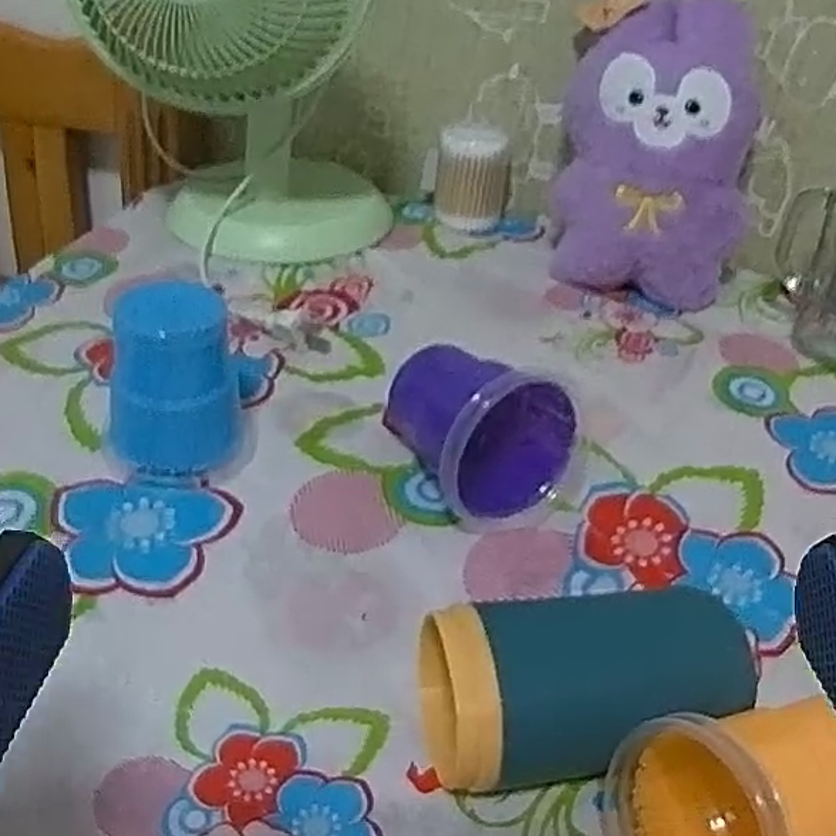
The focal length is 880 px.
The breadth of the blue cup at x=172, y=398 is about 0.059 m.
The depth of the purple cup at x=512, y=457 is 0.408 m.
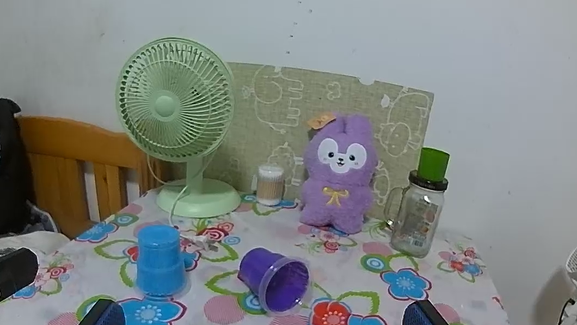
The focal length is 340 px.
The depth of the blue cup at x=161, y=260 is 0.389 m.
